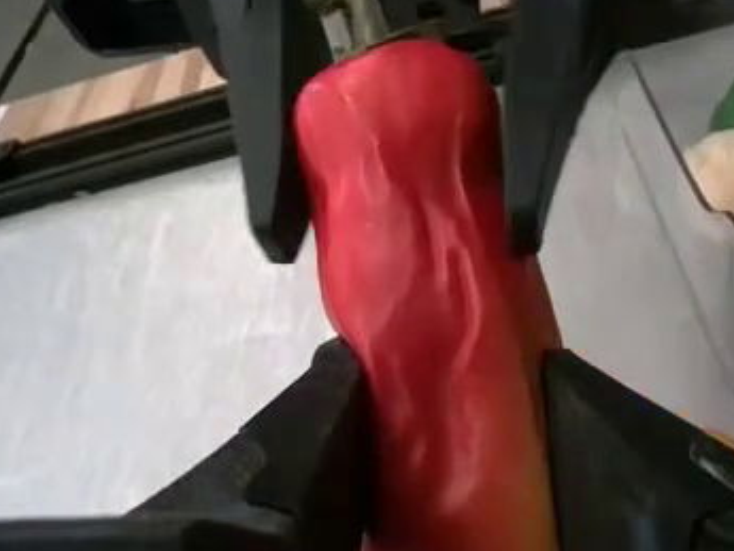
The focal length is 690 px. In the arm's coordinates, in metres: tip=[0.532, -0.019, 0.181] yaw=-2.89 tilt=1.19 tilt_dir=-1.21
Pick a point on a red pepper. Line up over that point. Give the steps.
Red pepper: pixel (437, 301)
Where the gripper would land: (453, 381)
Offset right in the image ≈ 0.002 m
Offset up in the image ≈ -0.001 m
Image right, in the arm's axes = (cos(yaw), sin(yaw)) = (cos(-2.89), sin(-2.89)) = (-0.969, -0.249)
Image up, in the arm's axes = (-sin(yaw), cos(yaw)) = (0.249, -0.969)
Move = offset right · image right + offset up · image up = 0.002 · (-0.969, -0.249) + (-0.001) · (0.249, -0.969) = (-0.002, 0.000) m
New position = tip + move = (0.532, -0.019) + (-0.002, 0.000) = (0.530, -0.019) m
Distance to move = √((-0.002)² + 0.000²) = 0.002 m
Lined up before moving (within 0.02 m)? 0.002 < 0.02, so yes
